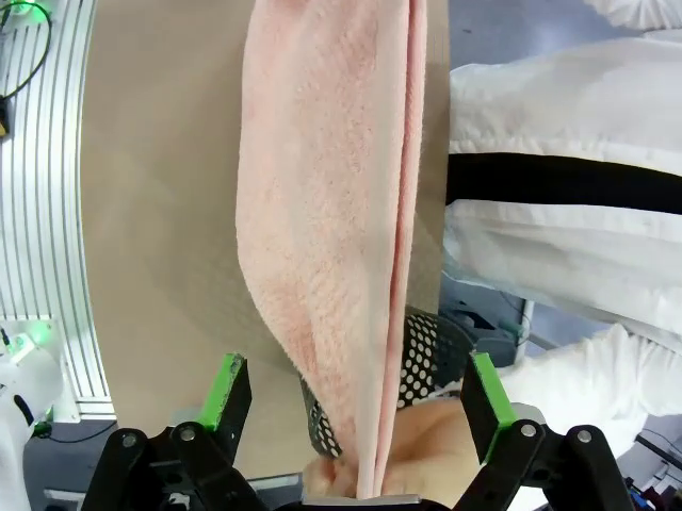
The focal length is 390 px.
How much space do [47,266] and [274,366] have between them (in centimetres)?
47.9

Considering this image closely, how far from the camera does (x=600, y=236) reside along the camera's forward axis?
39.8 centimetres

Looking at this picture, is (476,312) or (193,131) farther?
(476,312)

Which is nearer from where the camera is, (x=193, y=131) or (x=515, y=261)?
(x=193, y=131)

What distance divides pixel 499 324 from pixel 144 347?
1818 mm

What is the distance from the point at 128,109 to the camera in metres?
0.463

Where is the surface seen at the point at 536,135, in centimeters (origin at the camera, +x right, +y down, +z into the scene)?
(26.3, -17.2, 45.8)

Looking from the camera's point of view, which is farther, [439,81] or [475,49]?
[475,49]

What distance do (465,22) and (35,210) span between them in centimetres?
181.5

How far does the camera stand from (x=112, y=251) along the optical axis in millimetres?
498

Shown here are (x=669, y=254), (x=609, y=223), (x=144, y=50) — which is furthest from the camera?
(x=144, y=50)

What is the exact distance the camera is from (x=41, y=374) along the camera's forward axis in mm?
544

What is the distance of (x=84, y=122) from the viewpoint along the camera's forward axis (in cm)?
44.4

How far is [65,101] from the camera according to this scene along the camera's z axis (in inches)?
20.81

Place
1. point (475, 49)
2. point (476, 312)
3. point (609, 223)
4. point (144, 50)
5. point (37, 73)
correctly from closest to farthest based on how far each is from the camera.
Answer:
1. point (609, 223)
2. point (144, 50)
3. point (37, 73)
4. point (475, 49)
5. point (476, 312)

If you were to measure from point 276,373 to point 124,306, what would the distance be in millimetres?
272

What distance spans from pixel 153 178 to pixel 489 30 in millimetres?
1770

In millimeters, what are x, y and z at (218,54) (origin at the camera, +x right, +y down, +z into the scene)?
(-182, -304, 487)

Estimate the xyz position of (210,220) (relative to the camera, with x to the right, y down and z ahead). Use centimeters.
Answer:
(-19.4, -6.0, 53.7)

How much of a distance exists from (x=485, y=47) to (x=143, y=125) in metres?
1.684

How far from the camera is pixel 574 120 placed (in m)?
0.401

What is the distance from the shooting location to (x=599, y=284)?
422mm

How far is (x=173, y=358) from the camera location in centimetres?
55.9
